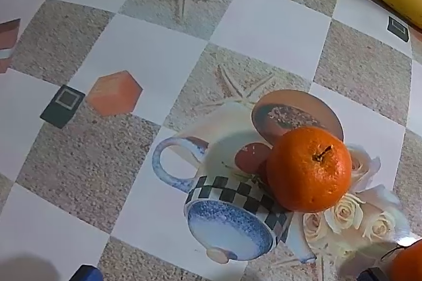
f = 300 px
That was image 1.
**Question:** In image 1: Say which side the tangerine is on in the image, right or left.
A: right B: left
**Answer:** A

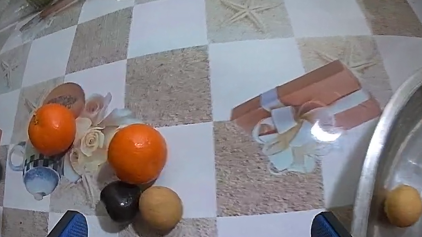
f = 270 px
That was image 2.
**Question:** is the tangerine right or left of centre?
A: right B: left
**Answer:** B

